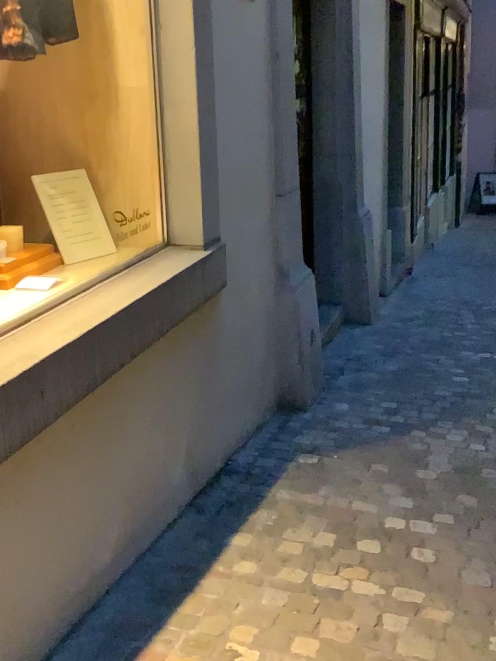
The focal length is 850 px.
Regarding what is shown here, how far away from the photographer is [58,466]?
87.3 inches

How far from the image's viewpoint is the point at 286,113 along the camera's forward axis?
4.09 metres

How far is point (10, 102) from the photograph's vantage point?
2938mm

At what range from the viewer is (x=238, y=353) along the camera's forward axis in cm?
364

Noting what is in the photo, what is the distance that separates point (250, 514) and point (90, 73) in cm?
172

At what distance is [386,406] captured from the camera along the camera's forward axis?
4.47 m

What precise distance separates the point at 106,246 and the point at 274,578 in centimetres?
131

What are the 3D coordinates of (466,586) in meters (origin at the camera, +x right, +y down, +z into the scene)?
(0.67, 0.78, 2.68)

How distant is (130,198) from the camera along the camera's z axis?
320cm

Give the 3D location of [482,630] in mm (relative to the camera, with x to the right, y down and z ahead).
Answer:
(657, 832, 2443)

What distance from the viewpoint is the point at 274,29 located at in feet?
12.1

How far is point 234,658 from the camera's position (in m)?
2.27

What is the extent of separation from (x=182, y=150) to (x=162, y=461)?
3.63ft

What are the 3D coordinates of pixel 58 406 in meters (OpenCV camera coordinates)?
(-0.47, 0.18, 2.13)

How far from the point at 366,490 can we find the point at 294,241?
5.06 ft

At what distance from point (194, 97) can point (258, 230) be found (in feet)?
2.96

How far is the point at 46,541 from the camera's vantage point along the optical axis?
2210 millimetres
